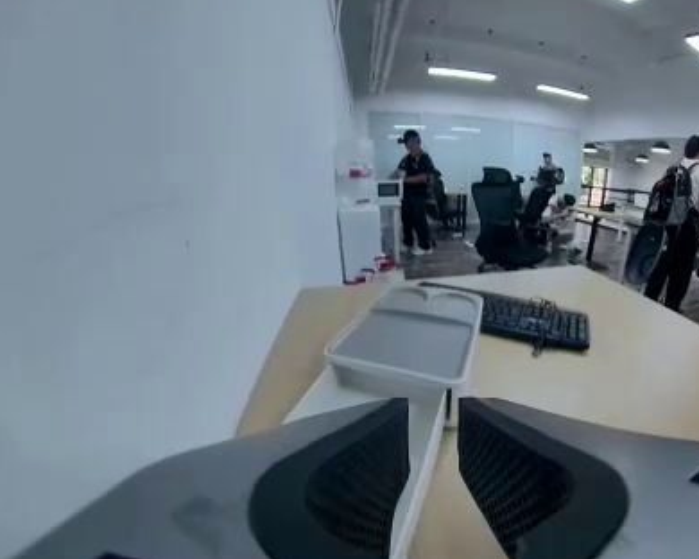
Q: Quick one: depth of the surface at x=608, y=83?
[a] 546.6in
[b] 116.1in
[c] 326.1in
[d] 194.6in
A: [b]
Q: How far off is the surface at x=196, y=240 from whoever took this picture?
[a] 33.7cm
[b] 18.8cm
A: [a]
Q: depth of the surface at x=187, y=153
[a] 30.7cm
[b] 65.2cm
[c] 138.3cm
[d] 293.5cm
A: [a]
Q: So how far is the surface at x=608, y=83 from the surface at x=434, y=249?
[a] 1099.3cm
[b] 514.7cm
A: [b]
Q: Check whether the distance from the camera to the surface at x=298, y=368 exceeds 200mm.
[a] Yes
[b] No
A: [a]
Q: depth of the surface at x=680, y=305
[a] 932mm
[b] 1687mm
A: [a]
